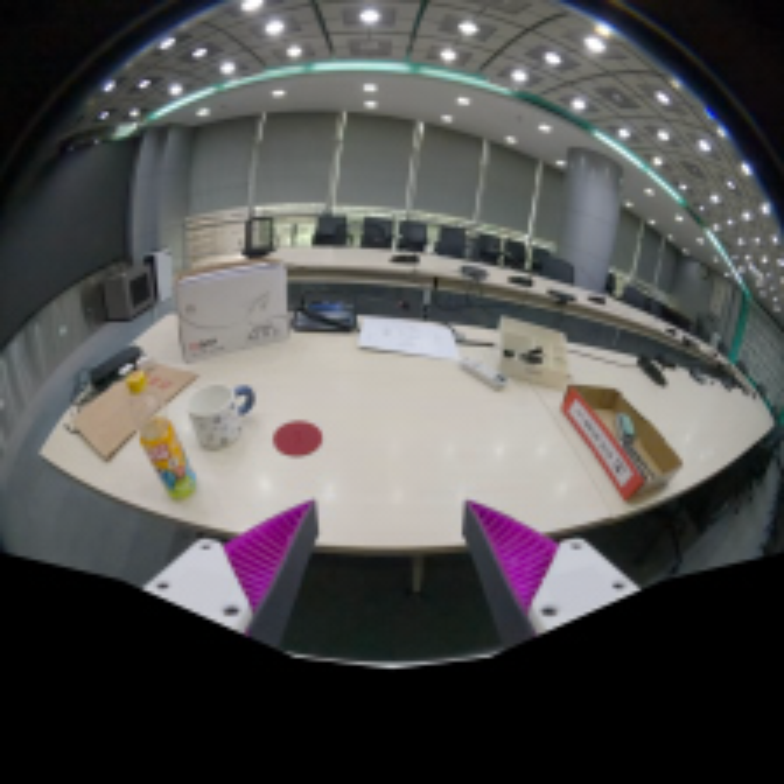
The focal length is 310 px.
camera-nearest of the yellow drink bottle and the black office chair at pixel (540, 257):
The yellow drink bottle
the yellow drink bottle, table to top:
8.2in
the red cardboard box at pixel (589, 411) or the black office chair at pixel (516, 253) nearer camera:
The red cardboard box
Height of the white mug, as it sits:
3.2in
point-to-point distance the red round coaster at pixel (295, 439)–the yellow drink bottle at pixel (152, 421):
10.6in
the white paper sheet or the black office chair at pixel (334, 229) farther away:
The black office chair
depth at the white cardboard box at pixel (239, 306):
27.9in
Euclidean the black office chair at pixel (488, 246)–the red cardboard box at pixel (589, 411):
207.3in
